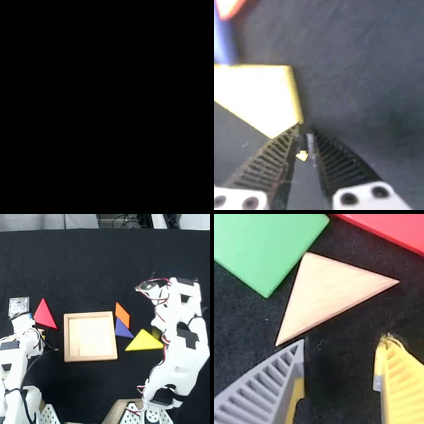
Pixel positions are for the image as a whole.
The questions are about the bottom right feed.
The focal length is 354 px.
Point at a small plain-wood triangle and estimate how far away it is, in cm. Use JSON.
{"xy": [328, 294], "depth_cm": 12.3}
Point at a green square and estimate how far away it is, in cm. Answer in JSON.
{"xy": [258, 224], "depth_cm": 11.8}
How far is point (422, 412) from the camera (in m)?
0.09
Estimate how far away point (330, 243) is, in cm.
13.1
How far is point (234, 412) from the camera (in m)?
0.09
